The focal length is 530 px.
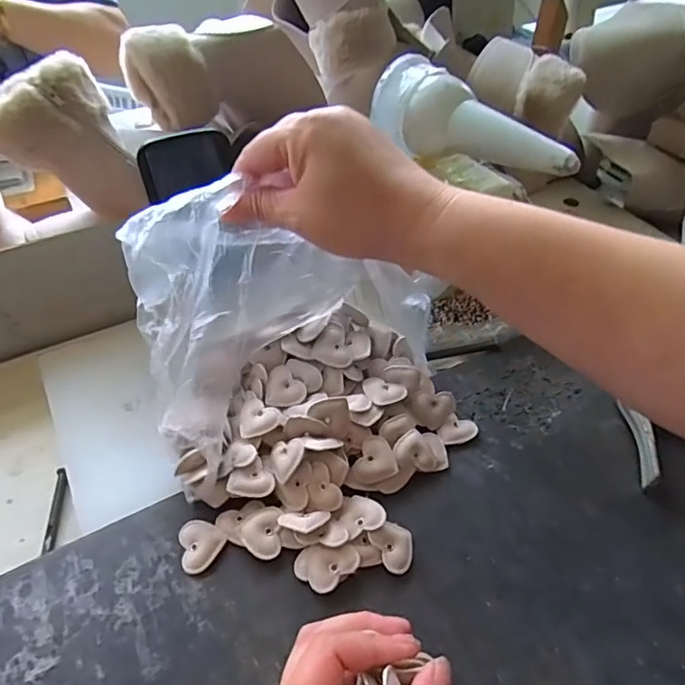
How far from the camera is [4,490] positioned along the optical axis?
1.344ft

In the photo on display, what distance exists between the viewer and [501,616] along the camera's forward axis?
32.4 centimetres

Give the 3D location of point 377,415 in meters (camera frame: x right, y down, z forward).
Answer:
(0.026, 0.054, 0.390)

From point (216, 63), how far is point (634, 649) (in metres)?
0.581

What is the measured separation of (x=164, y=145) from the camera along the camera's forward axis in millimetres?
459

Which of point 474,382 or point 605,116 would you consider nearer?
point 474,382

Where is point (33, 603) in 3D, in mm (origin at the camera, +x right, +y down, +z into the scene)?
(-192, 162, 328)

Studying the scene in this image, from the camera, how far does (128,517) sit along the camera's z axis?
36.5 cm

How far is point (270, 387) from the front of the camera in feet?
1.328

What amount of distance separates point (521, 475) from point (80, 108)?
0.469m

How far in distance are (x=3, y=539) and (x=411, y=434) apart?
1.011 feet

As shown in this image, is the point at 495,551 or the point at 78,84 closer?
the point at 495,551

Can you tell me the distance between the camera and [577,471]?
398 mm

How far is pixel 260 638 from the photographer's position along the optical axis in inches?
12.41

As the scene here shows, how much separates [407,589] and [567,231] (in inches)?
9.34

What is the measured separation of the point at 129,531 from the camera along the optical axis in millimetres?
359

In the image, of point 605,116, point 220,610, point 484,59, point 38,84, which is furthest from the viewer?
point 605,116

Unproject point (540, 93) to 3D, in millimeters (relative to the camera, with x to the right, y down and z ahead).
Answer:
(226, -284, 602)

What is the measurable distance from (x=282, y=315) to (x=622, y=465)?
0.931 ft

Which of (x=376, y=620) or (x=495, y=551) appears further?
(x=495, y=551)

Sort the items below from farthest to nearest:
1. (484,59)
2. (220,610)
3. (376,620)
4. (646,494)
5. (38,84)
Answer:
1. (484,59)
2. (38,84)
3. (646,494)
4. (220,610)
5. (376,620)

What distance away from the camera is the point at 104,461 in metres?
0.404

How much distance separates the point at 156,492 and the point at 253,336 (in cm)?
13.3
